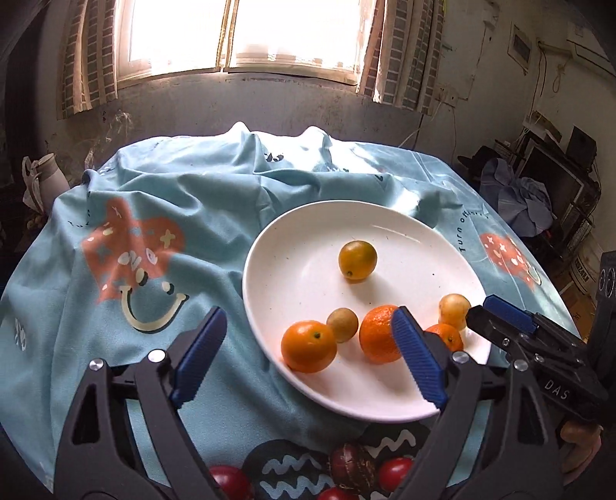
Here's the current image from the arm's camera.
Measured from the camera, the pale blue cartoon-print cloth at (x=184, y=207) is 24 cm away.
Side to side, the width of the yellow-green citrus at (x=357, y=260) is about 4 cm.
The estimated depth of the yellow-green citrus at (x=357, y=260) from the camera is 22 cm.
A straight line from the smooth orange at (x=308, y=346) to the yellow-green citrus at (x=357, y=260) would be 11 cm long.
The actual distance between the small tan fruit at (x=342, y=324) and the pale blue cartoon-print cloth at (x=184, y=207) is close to 21 cm.
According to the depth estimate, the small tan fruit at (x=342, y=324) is 17 cm from the camera.
